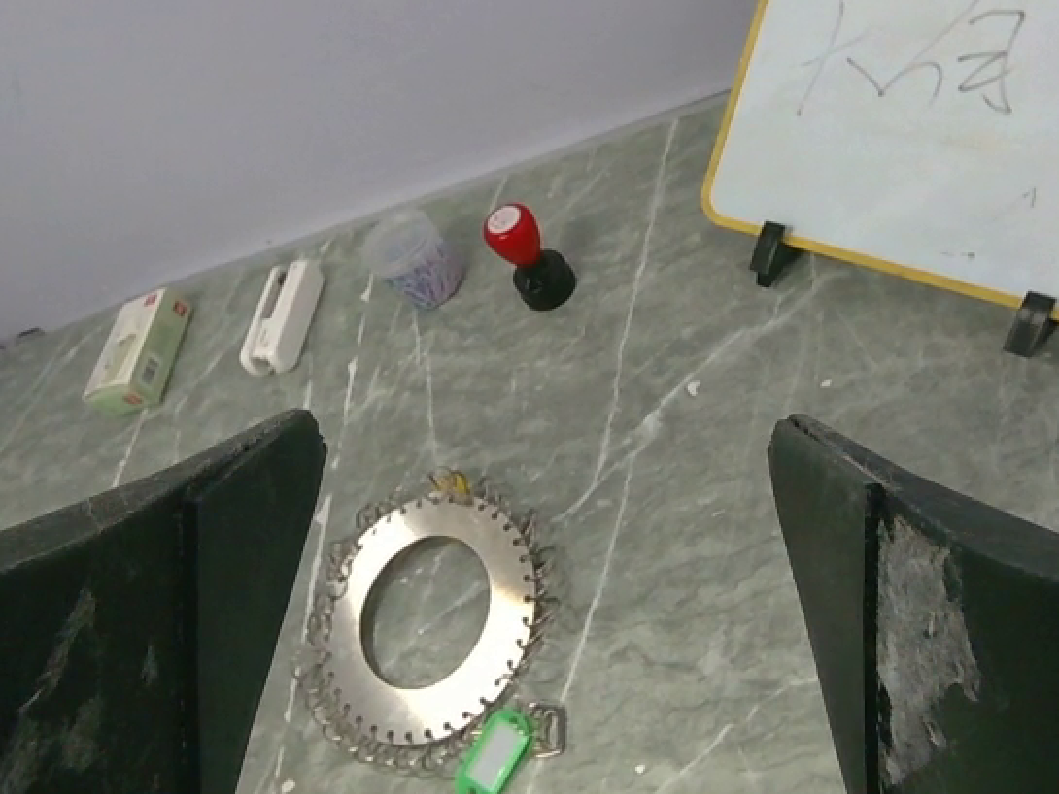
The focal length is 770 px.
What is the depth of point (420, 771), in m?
0.39
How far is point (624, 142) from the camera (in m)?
0.62
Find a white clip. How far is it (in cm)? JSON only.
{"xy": [294, 288], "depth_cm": 63.2}
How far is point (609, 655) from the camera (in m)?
0.39
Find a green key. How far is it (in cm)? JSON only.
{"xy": [506, 740], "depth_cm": 37.5}
